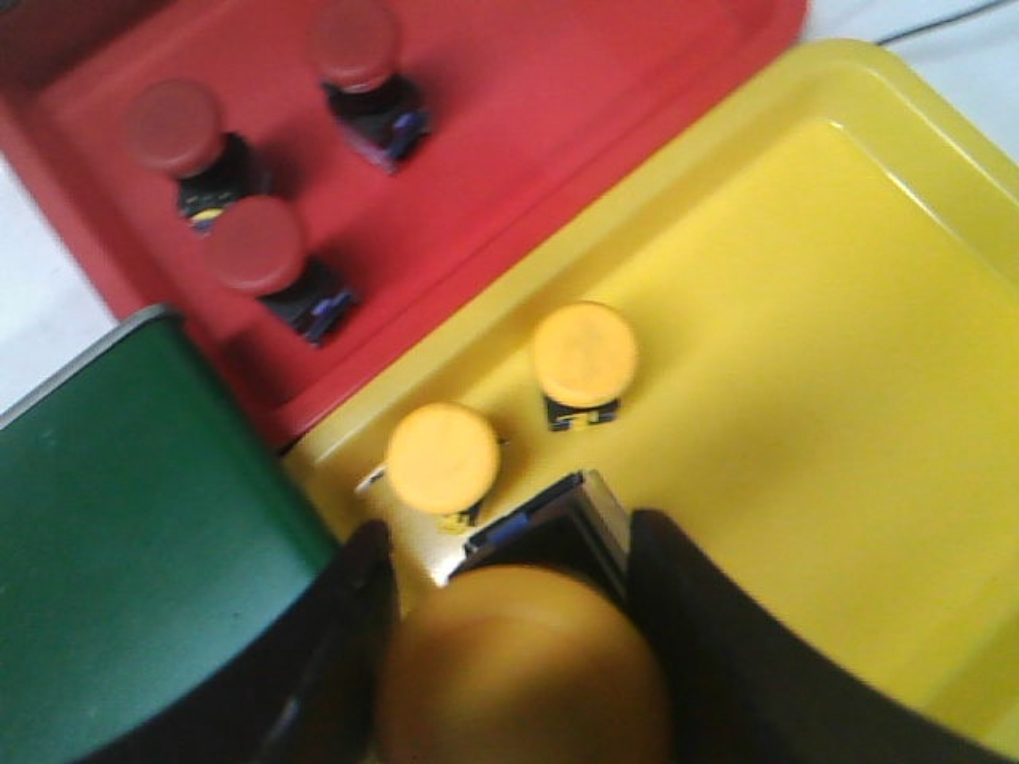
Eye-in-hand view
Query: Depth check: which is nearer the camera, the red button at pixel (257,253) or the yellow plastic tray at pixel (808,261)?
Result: The red button
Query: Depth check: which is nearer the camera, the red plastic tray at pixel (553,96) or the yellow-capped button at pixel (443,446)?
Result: The yellow-capped button
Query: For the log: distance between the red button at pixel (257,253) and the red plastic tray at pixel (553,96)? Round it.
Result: 17 centimeters
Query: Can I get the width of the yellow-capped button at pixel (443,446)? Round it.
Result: 4 centimeters
